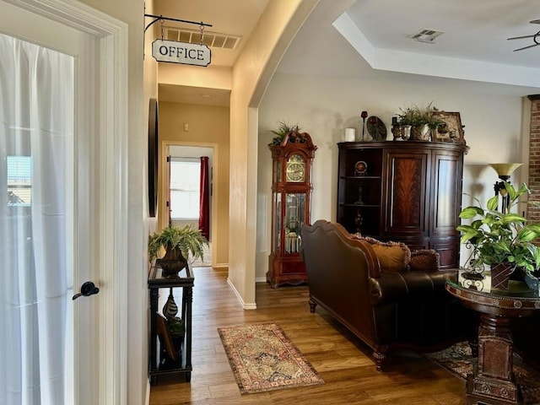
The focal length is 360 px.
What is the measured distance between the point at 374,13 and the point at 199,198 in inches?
268

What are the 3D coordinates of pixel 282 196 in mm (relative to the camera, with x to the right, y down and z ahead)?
(169, -88, 5031)

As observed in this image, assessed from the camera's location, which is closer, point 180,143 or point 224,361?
point 224,361

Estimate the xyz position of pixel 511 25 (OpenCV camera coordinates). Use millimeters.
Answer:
(2730, -1996, 4102)

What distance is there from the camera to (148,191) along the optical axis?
8.41 feet

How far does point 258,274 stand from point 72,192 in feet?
13.0

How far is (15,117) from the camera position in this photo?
142 centimetres

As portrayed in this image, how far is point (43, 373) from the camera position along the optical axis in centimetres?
155

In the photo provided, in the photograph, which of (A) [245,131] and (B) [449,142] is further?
(B) [449,142]

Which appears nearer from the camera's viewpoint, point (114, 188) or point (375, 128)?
point (114, 188)

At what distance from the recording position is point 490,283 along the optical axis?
7.63 feet

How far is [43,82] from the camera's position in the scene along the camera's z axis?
1.53 metres

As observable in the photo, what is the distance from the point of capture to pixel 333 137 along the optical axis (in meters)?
5.52

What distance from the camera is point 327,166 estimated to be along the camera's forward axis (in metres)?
5.50

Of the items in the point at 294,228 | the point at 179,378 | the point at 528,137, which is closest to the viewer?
the point at 179,378

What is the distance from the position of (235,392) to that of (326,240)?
152 centimetres

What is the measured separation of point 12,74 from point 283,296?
3.88 metres

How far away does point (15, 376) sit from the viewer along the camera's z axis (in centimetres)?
144

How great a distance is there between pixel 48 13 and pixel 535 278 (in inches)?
120

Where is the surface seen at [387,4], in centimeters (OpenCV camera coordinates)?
(119, -200, 367)

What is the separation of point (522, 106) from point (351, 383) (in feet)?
19.7

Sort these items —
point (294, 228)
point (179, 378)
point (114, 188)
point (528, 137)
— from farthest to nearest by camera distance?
1. point (528, 137)
2. point (294, 228)
3. point (179, 378)
4. point (114, 188)

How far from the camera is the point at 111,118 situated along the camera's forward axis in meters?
1.71
